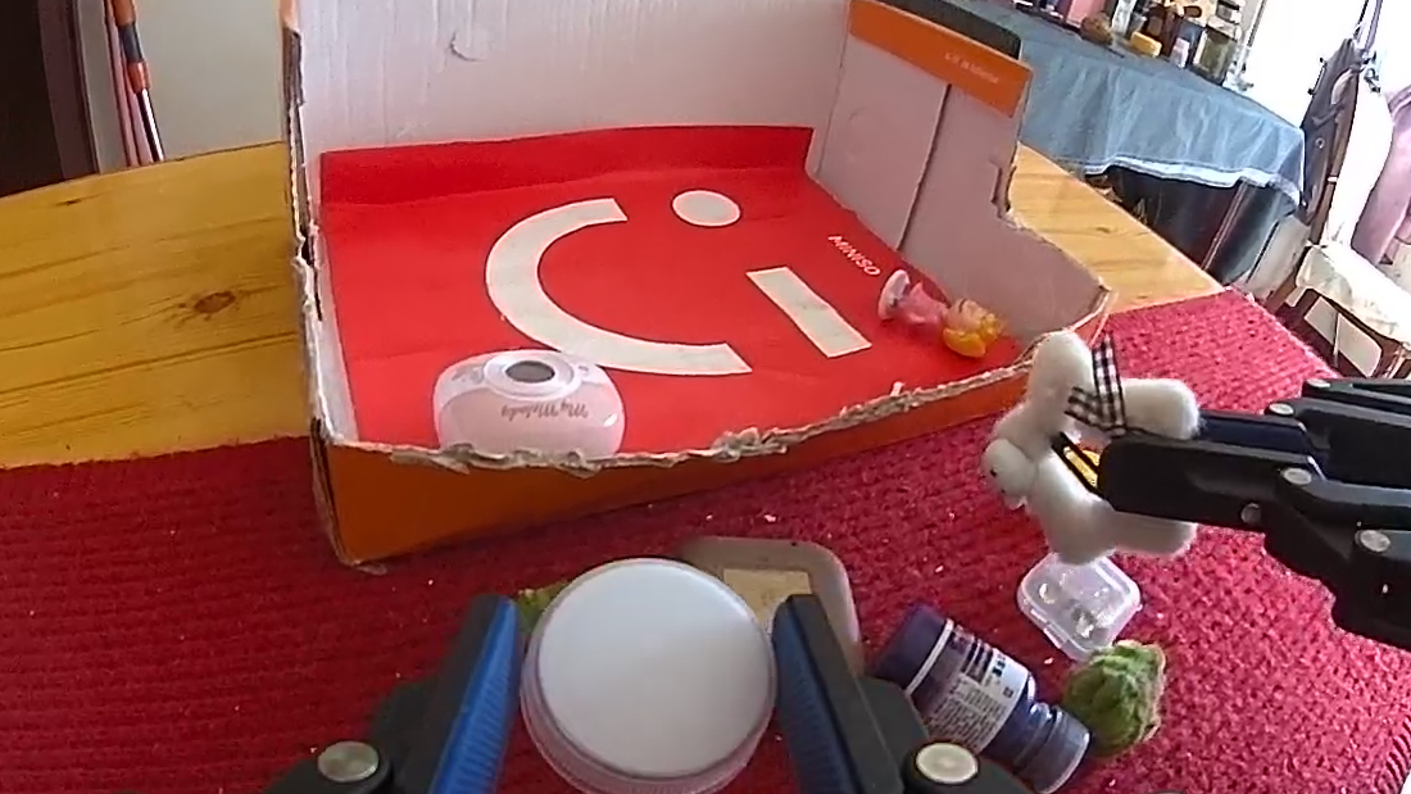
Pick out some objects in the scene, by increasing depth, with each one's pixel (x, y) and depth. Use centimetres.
dark blue bottle: [965, 690], 16.2 cm
clear plastic case: [1083, 609], 19.9 cm
pink toy camera: [536, 402], 19.9 cm
pink toy figurine: [967, 327], 28.1 cm

